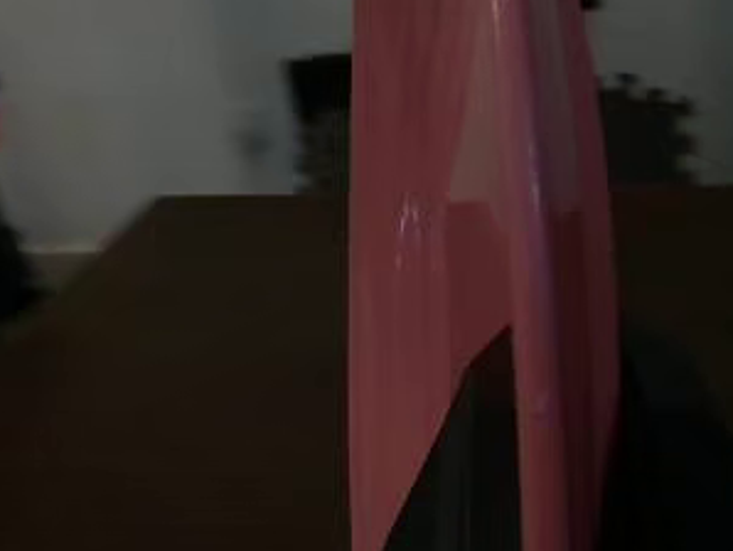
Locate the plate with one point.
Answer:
(466, 232)

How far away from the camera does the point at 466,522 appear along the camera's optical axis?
7.2 cm

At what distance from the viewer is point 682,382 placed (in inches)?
3.34

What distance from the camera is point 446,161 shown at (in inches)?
5.97

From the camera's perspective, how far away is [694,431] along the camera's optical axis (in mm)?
79

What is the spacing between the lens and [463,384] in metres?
0.085

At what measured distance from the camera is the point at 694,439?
3.09 inches

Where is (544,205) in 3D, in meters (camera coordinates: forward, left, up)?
(0.064, -0.012, 0.005)

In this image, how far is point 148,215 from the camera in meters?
0.588

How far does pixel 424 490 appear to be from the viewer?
0.255ft
